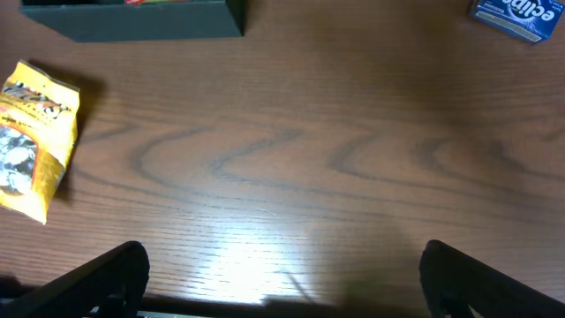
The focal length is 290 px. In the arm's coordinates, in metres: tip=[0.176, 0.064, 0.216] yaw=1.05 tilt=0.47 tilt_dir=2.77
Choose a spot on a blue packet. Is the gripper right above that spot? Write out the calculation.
Blue packet: pixel (524, 18)
Spot straight below the gripper: (296, 196)
Offset right in the picture ≈ 0.228 m
Offset up in the picture ≈ 0.184 m
Picture right, in the arm's axes = (cos(yaw), sin(yaw)) = (cos(1.05), sin(1.05)) = (0.498, 0.867)
Picture up, in the arm's axes = (-sin(yaw), cos(yaw)) = (-0.867, 0.498)
Move = offset right · picture right + offset up · picture up = 0.228 · (0.498, 0.867) + 0.184 · (-0.867, 0.498) = (-0.046, 0.289) m
New position = tip + move = (0.176, 0.064) + (-0.046, 0.289) = (0.130, 0.353) m
Distance to move = √((-0.046)² + 0.289²) = 0.293 m
Lined up (within 0.02 m)? 0.293 ≥ 0.02, so no
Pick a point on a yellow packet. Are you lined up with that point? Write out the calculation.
Yellow packet: pixel (38, 98)
Spot straight below the gripper: (296, 196)
Offset right in the picture ≈ -0.282 m
Offset up in the picture ≈ 0.106 m
Picture right, in the arm's axes = (cos(yaw), sin(yaw)) = (cos(1.05), sin(1.05)) = (0.498, 0.867)
Picture up, in the arm's axes = (-sin(yaw), cos(yaw)) = (-0.867, 0.498)
Move = offset right · picture right + offset up · picture up = -0.282 · (0.498, 0.867) + 0.106 · (-0.867, 0.498) = (-0.232, -0.192) m
New position = tip + move = (0.176, 0.064) + (-0.232, -0.192) = (-0.056, -0.128) m
Distance to move = √((-0.232)² + (-0.192)²) = 0.301 m
Lined up (within 0.02 m)? 0.301 ≥ 0.02, so no
